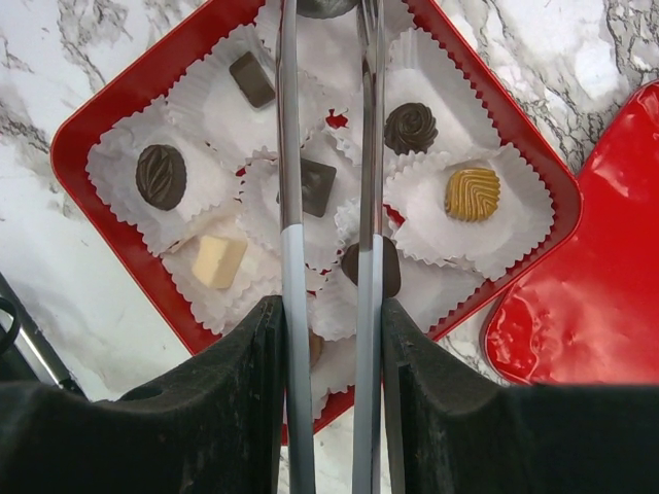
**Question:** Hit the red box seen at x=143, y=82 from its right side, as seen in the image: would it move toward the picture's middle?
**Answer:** No.

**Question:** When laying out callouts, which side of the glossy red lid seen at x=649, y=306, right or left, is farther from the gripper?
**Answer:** Right.

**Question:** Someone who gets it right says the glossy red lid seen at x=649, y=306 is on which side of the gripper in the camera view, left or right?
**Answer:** Right.

